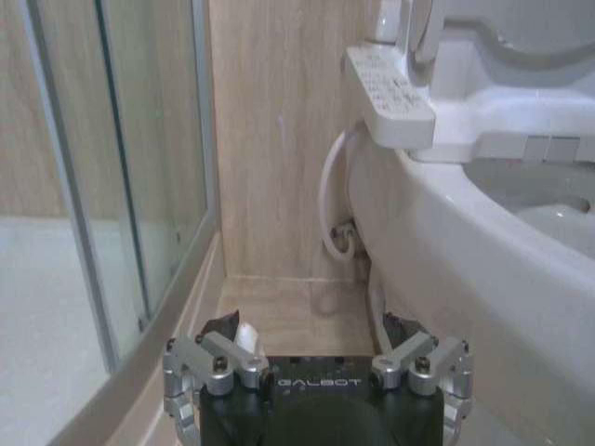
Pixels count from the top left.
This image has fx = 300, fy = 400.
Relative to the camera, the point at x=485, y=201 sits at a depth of 0.345 m.
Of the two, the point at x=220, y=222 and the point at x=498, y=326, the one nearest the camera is the point at x=498, y=326.
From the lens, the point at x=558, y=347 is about 0.256 m away.
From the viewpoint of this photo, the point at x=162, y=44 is 0.585 m away.
